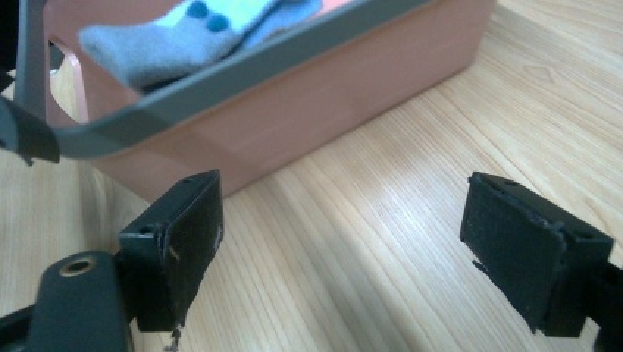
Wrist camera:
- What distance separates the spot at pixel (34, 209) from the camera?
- About 8.6 inches from the camera.
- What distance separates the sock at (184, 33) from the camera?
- About 6.8 inches from the camera.
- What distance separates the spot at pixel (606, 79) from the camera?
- About 7.9 inches from the camera.
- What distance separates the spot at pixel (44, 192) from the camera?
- About 8.9 inches from the camera.
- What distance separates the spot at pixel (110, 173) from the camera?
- About 5.8 inches from the camera.
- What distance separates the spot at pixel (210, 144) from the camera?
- About 6.1 inches from the camera.
